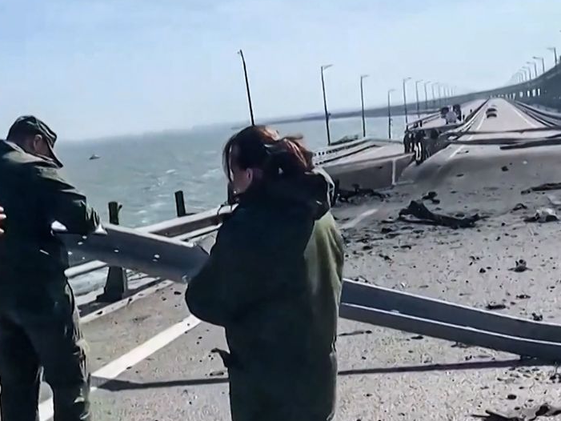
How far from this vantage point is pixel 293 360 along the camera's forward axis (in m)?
3.51

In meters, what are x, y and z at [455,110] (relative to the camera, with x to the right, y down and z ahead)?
(12.50, -7.15, 70.19)

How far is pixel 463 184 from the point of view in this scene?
23336 millimetres

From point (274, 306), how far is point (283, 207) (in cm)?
36

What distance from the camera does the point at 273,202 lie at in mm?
3493

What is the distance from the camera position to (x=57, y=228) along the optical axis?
512cm

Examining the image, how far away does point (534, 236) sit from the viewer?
14418 millimetres

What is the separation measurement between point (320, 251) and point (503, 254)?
31.5 feet

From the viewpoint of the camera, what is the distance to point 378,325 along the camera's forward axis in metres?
7.55

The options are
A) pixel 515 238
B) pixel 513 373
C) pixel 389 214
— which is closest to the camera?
pixel 513 373

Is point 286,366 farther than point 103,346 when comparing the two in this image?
No

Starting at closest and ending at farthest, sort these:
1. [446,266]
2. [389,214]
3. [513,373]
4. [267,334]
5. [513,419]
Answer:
[267,334]
[513,419]
[513,373]
[446,266]
[389,214]

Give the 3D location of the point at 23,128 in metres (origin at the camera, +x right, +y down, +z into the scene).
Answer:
(-1.32, -0.42, 4.93)

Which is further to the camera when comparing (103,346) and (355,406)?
(103,346)

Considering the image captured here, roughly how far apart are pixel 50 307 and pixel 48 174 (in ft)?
2.22

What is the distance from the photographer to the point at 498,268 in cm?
1164

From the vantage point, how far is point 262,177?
350cm

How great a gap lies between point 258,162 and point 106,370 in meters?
4.49

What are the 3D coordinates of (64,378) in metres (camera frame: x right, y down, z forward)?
(-1.11, 0.86, 4.85)

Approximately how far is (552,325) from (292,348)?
4.15 metres

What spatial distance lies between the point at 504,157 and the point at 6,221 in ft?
84.6

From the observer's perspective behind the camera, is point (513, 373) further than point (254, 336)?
Yes

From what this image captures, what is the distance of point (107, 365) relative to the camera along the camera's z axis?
7.73 metres
